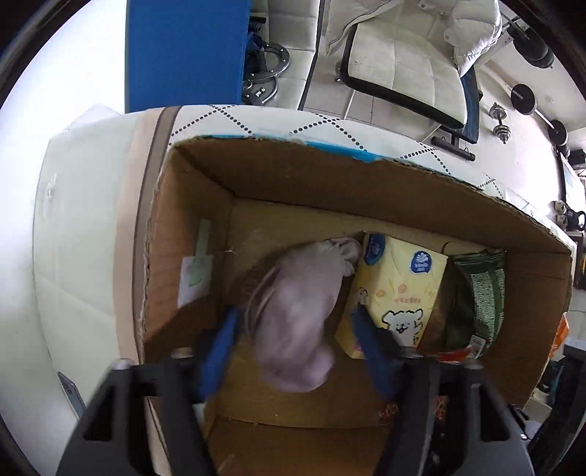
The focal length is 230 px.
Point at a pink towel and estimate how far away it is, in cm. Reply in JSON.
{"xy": [292, 303], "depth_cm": 14.6}
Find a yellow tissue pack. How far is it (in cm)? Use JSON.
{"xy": [397, 280], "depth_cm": 14.2}
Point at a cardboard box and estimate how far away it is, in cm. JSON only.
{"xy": [324, 197], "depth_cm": 14.3}
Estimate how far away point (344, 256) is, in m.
0.174
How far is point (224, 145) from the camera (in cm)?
8.0
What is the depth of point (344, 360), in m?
0.194
